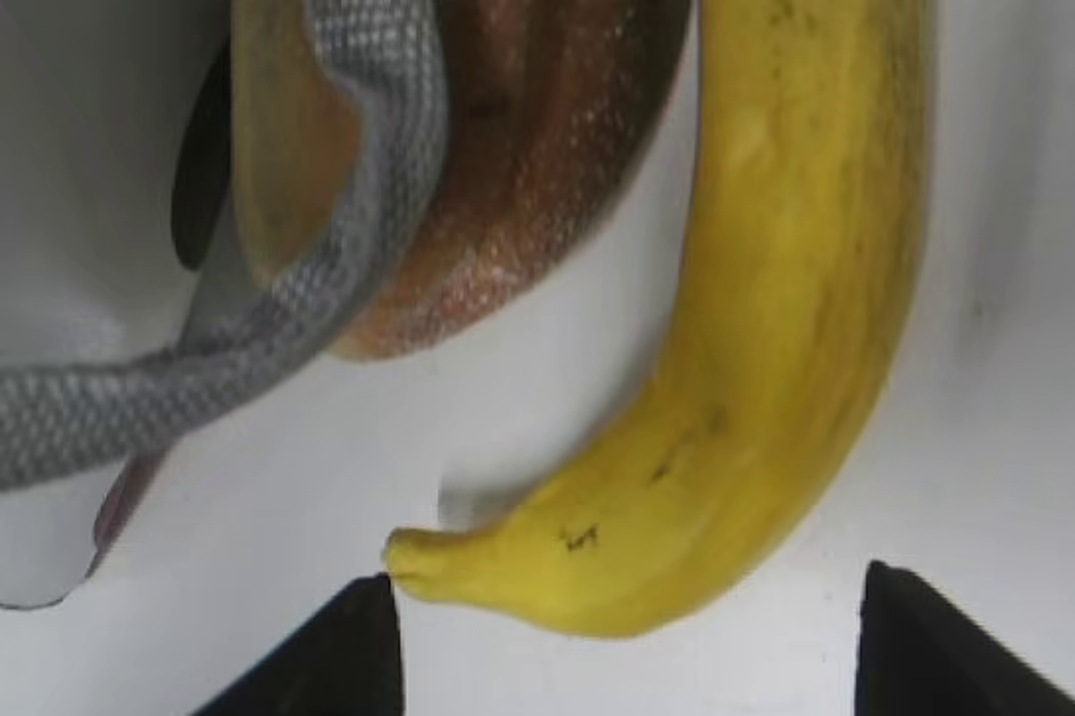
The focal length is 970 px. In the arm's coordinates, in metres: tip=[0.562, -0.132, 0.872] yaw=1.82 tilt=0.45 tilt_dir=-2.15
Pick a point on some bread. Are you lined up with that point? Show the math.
Bread: pixel (559, 79)
Spot straight below the gripper: (715, 549)
Offset right in the image ≈ -0.021 m
Offset up in the image ≈ 0.077 m
Image right, in the arm's axes = (cos(yaw), sin(yaw)) = (cos(1.82), sin(1.82)) = (-0.247, 0.969)
Image up, in the arm's axes = (-sin(yaw), cos(yaw)) = (-0.969, -0.247)
Move = offset right × image right + offset up × image up = -0.021 × (-0.247, 0.969) + 0.077 × (-0.969, -0.247) = (-0.069, -0.039) m
Target = tip + move = (0.562, -0.132) + (-0.069, -0.039) = (0.493, -0.171) m
Length of the move = √((-0.069)² + (-0.039)²) = 0.079 m
Lined up (within 0.02 m)? 0.079 ≥ 0.02, so no
